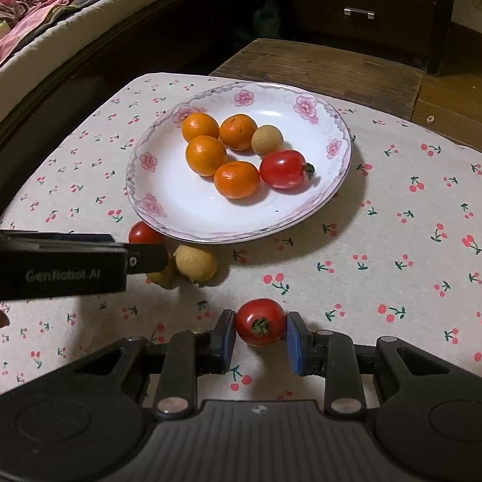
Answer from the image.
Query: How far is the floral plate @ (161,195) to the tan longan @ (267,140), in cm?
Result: 9.9
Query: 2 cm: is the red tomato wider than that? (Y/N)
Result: Y
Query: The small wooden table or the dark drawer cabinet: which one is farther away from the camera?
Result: dark drawer cabinet
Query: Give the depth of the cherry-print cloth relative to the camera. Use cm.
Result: 19.8
